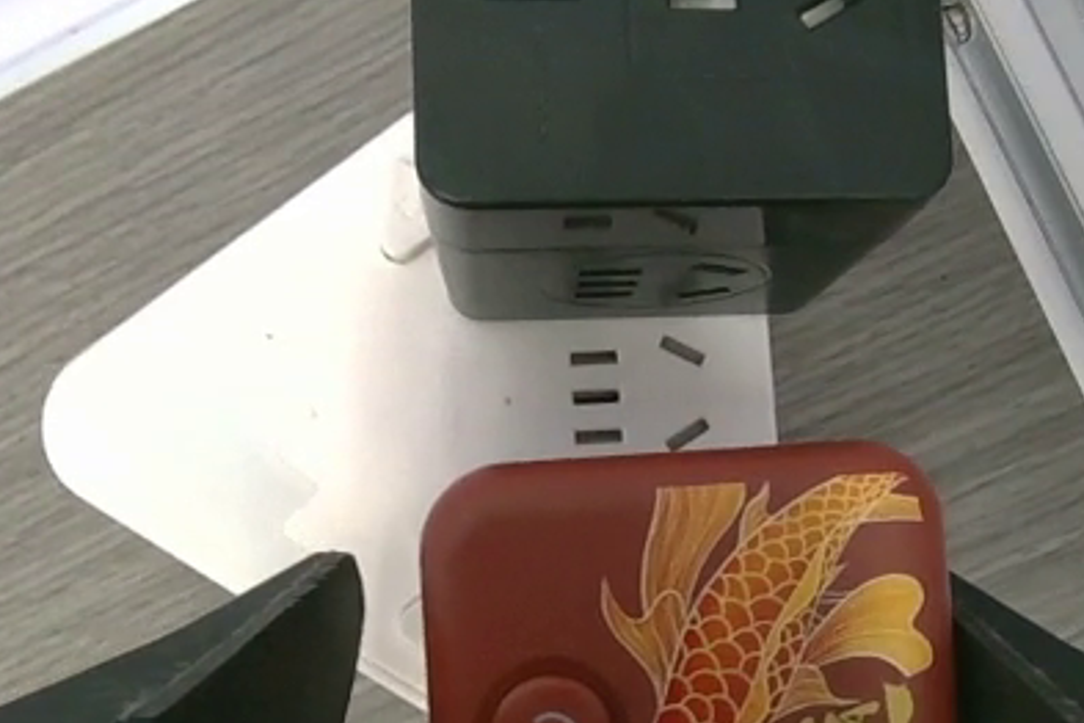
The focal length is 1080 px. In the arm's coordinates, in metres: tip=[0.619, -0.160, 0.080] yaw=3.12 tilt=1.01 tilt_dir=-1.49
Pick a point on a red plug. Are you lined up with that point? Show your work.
Red plug: pixel (696, 713)
Where the gripper would land if lowered vertically: (620, 581)
Offset right in the picture ≈ 0.015 m
Offset up in the picture ≈ -0.013 m
Picture right, in the arm's axes = (cos(yaw), sin(yaw)) = (cos(3.12), sin(3.12)) = (-1.000, 0.022)
Picture up, in the arm's axes = (-sin(yaw), cos(yaw)) = (-0.022, -1.000)
Move = offset right · picture right + offset up · picture up = 0.015 · (-1.000, 0.022) + (-0.013) · (-0.022, -1.000) = (-0.015, 0.013) m
New position = tip + move = (0.619, -0.160) + (-0.015, 0.013) = (0.604, -0.147) m
Length of the move = √((-0.015)² + 0.013²) = 0.01985 m
Lined up (within 0.02 m)? 0.01985 < 0.02, so yes
